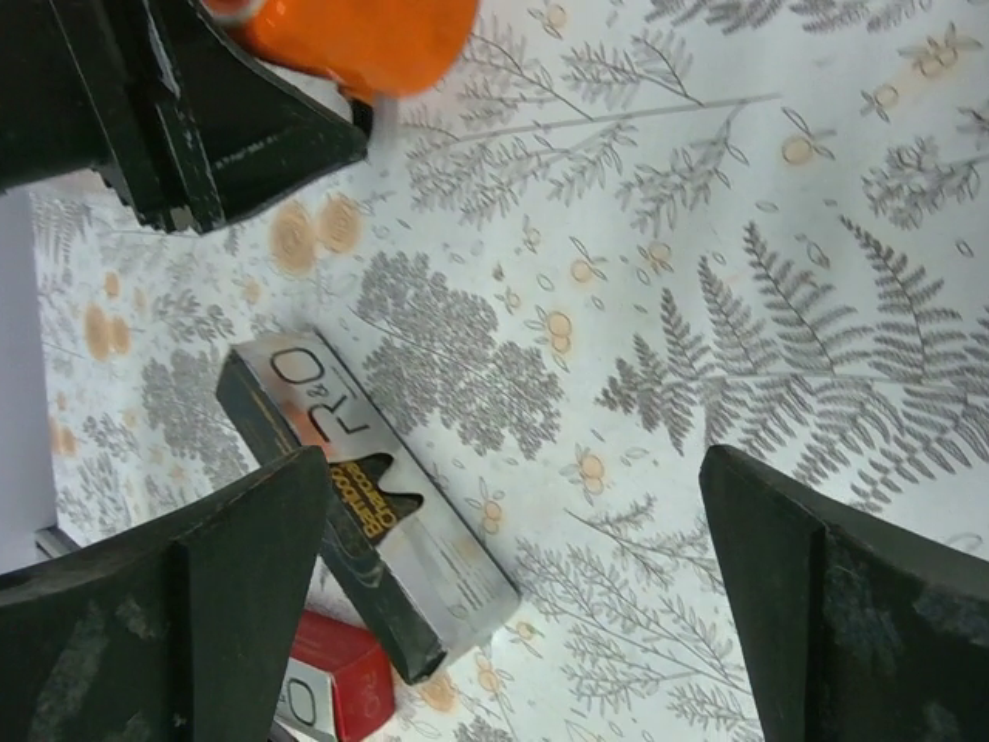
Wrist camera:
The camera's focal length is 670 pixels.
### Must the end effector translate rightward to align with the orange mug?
Nope

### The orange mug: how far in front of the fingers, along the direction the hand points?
7.0 inches

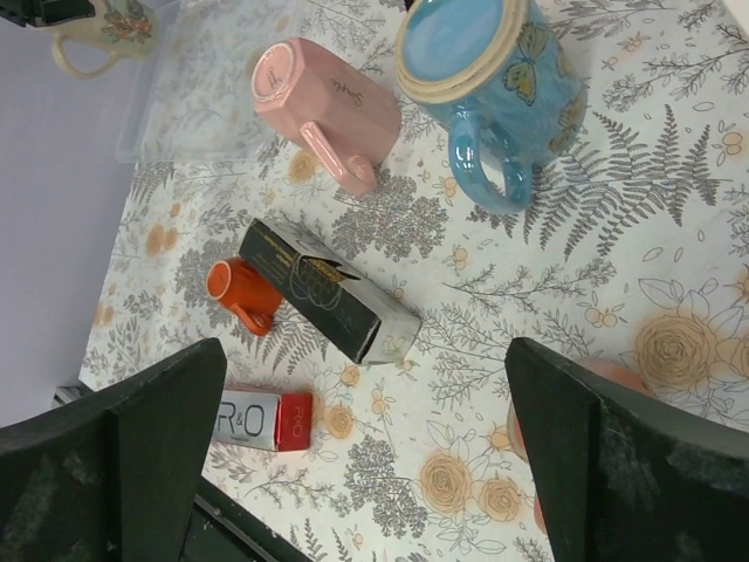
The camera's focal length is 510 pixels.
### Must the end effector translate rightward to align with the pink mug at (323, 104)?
Nope

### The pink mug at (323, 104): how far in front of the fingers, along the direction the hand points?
10.6 inches

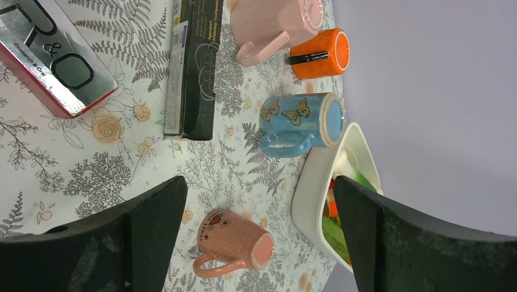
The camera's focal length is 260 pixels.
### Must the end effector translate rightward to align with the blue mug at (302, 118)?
Yep

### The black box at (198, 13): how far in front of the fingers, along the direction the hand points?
8.1 inches

